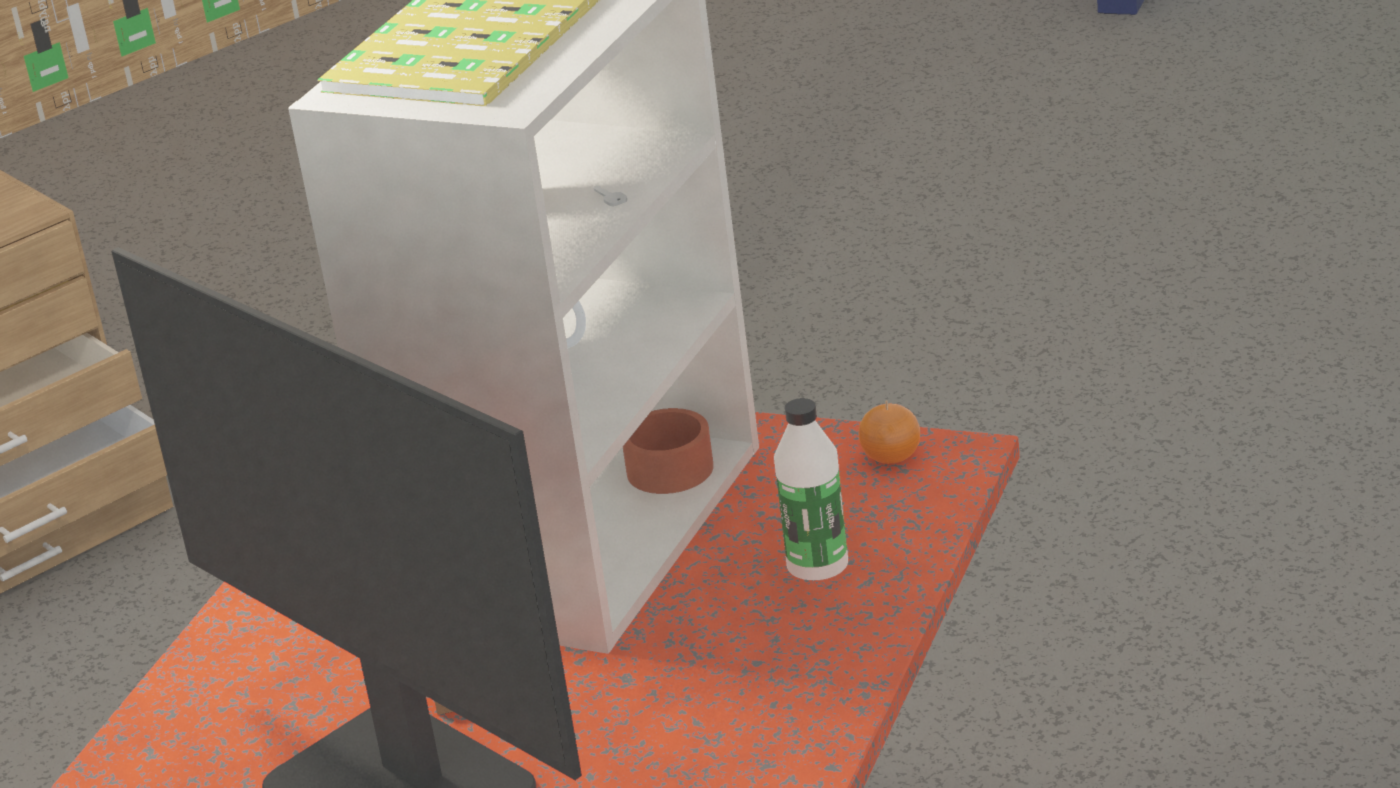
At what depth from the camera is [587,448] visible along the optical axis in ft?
8.60

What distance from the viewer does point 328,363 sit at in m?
2.26

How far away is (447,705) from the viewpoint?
237.8 centimetres

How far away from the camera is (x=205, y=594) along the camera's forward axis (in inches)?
167.11

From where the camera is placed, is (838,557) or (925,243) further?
(925,243)

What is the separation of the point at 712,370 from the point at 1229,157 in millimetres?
2430

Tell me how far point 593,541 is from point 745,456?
36.0 centimetres

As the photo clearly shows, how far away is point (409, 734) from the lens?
2.48 metres

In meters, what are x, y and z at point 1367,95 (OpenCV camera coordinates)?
(1.264, -0.565, 5.265)

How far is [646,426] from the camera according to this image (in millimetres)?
2925

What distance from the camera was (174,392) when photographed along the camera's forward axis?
248.9 centimetres

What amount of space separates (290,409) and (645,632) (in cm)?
50.4

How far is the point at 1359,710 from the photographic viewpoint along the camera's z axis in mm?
3690

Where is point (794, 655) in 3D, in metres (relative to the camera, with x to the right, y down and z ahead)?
(0.090, 0.248, 2.634)

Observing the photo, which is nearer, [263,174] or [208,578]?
[208,578]

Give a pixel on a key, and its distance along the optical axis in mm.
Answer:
(611, 197), 2656 mm

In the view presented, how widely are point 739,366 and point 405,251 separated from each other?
0.50m

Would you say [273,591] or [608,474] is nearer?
[273,591]
